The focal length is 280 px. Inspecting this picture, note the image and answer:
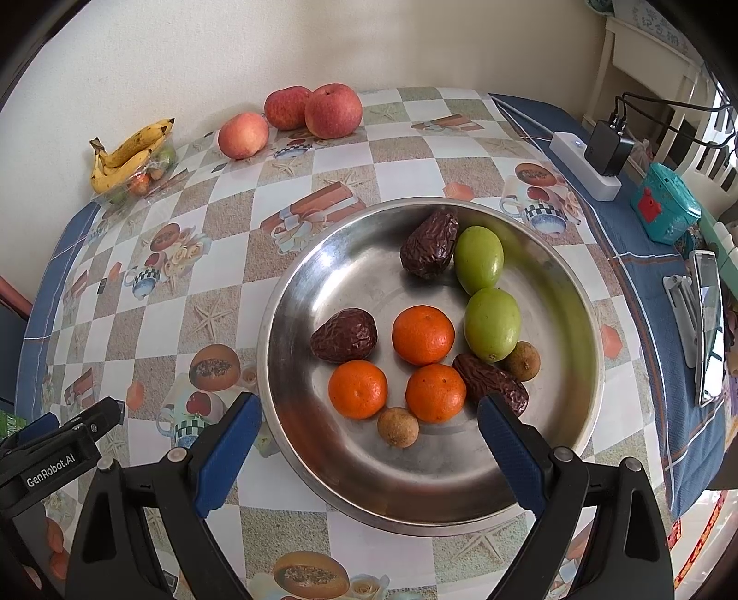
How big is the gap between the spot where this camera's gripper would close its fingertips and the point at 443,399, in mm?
48

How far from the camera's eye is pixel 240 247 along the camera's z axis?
0.25m

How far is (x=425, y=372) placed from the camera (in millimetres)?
162

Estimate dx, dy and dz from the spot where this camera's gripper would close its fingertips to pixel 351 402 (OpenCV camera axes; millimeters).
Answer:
(-11, 13, 30)

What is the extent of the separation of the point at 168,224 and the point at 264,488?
32.8cm

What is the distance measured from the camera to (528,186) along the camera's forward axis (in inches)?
9.52

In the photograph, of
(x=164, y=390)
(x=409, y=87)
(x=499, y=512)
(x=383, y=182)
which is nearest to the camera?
(x=499, y=512)

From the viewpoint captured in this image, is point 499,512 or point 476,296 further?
point 476,296

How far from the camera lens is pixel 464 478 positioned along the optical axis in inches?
6.01

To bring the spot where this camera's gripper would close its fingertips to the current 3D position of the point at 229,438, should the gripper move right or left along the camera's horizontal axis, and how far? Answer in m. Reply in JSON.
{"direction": "left", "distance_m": 0.047}

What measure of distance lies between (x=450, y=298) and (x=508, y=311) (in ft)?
0.18

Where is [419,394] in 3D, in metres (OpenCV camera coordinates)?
(0.029, 0.044, 0.156)

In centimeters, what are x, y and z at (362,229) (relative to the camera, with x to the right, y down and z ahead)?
(-0.4, -6.8, 21.4)

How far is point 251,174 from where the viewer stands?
29.6 cm

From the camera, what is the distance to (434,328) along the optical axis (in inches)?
6.61

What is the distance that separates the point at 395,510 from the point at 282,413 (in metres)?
0.09

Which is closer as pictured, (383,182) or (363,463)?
(363,463)

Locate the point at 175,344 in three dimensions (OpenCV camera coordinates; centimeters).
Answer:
(-17.7, 2.5, 21.7)

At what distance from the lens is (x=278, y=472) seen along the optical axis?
0.17m

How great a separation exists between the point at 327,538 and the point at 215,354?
0.545ft

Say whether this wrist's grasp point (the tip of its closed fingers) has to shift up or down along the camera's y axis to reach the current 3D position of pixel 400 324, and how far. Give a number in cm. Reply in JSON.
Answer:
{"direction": "up", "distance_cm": 3.2}

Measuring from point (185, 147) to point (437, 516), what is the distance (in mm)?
650

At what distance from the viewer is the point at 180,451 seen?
0.07 metres

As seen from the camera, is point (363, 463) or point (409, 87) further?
point (409, 87)

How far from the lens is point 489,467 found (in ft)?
0.51

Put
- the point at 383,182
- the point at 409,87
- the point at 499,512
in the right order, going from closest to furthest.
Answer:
the point at 499,512 → the point at 383,182 → the point at 409,87

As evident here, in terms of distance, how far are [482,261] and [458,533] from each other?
17.4 centimetres
